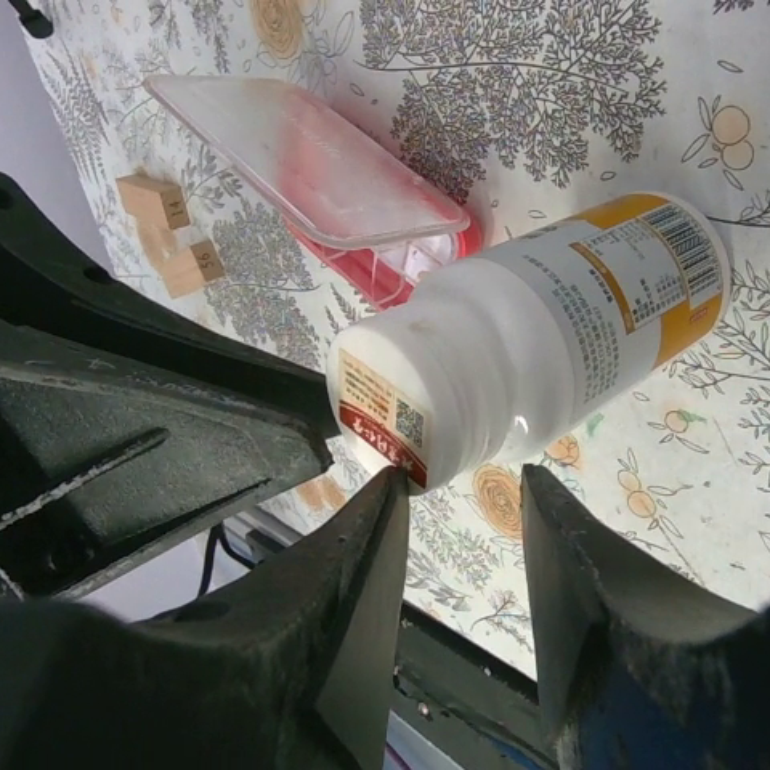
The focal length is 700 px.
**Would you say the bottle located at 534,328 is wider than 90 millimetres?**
no

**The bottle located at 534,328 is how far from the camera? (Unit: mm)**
149 millimetres

